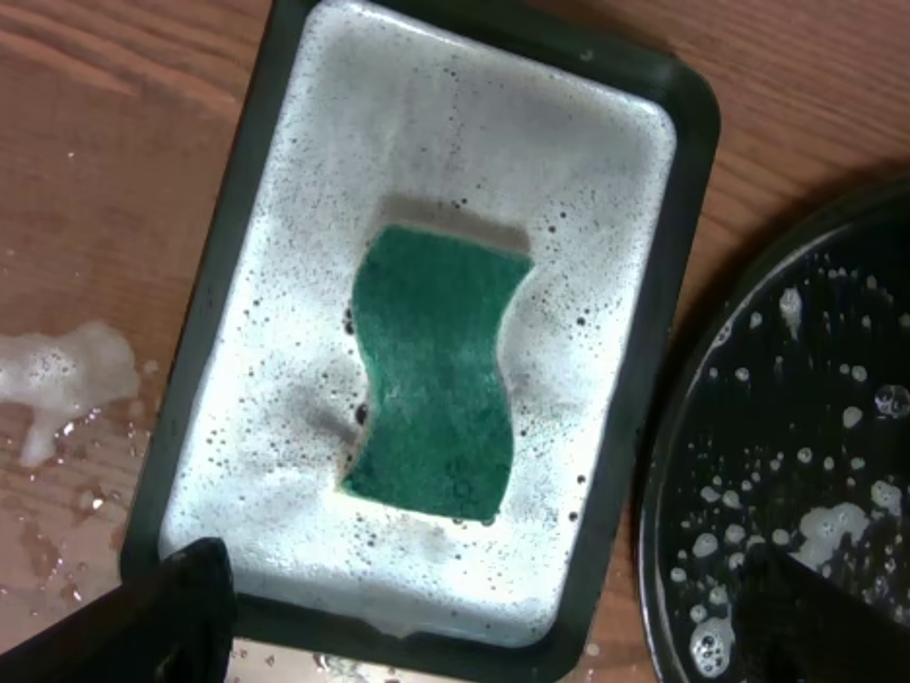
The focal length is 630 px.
Is the green sponge at column 432, row 370 to the gripper's left or to its right?
I'd say left.
How deep is the green sponge at column 432, row 370 relative to the fingertips, in the gripper's pointing direction (inches)?
The green sponge at column 432, row 370 is 6.2 in ahead.
